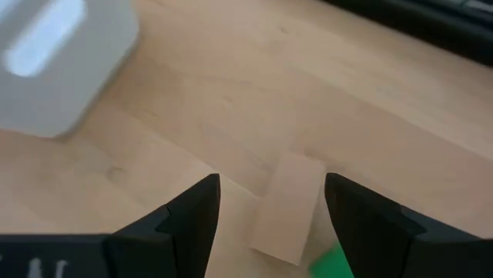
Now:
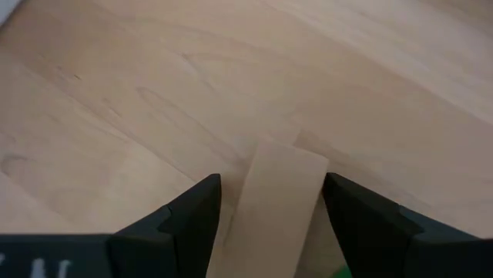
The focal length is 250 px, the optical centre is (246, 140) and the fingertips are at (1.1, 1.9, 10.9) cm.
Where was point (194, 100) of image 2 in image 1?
[235, 128]
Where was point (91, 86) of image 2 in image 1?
[165, 121]
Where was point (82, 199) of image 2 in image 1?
[160, 196]
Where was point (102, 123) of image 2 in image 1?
[173, 146]
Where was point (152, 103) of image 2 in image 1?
[207, 131]
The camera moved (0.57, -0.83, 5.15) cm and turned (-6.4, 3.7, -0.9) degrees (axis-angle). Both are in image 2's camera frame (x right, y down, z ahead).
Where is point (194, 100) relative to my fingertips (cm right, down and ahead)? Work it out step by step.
In image 1: (235, 128)
Lens distortion: small
Corrected for the turn = (235, 128) rotated by (6.4, -3.7, 0.9) degrees = (219, 99)
Disparity in x = 219 − 194 = 25 px
Pixels from centre = 219 − 246 = -27 px
Depth = (focal length × move right − pixels from centre × move ahead) ÷ disparity = (250 × 0.57 − (-27) × 5.15) ÷ 25 = (142.5 − (-139.05)) ÷ 25 = 281.55 ÷ 25 = 11.3 cm
Right of the camera = (x − centre x) × depth ÷ focal length = (194 − 246) × 11.3 ÷ 250 = -2.4 cm
Down from the camera = (y − centre y) × depth ÷ focal length = (100 − 140) × 11.3 ÷ 250 = -1.8 cm
From the fingertips = (right, down, depth) − fingertips = (-2.4, -1.8, 11.3) − (1.1, 1.9, 10.9) = (-3.5, -3.7, 0.4) cm
If I closed now, would that point be between the fingertips? no
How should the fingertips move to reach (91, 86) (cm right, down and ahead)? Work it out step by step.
In image 1: (165, 121)
Lens distortion: small
Corrected for the turn = (165, 121) rotated by (6.4, -3.7, 0.9) degrees = (146, 90)
Disparity in x = 146 − 91 = 55 px
Pixels from centre = 146 − 246 = -100 px
Depth = (focal length × move right − pixels from centre × move ahead) ÷ disparity = (250 × 0.57 − (-100) × 5.15) ÷ 55 = (142.5 − (-515)) ÷ 55 = 657.5 ÷ 55 = 12.0 cm
Right of the camera = (x − centre x) × depth ÷ focal length = (91 − 246) × 12.0 ÷ 250 = -7.4 cm
Down from the camera = (y − centre y) × depth ÷ focal length = (86 − 140) × 12.0 ÷ 250 = -2.6 cm
From the fingertips = (right, down, depth) − fingertips = (-7.4, -2.6, 12.0) − (1.1, 1.9, 10.9) = (-8.5, -4.5, 1.1) cm
If I closed now, would that point be between the fingertips? no
